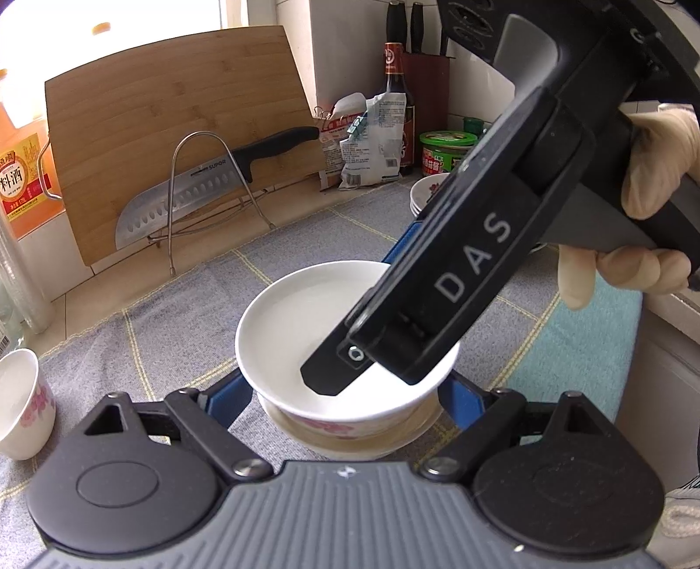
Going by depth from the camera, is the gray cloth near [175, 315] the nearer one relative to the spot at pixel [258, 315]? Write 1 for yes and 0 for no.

0

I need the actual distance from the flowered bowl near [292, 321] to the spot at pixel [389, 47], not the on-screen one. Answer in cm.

About 48.9 cm.

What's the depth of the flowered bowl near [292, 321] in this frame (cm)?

Looks like 18.5 cm.

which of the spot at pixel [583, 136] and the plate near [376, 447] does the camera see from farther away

The farther one is the plate near [376, 447].

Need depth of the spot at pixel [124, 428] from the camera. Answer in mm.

Somewhere near 67 mm.

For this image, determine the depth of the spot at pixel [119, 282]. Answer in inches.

I'd say 13.5 in.

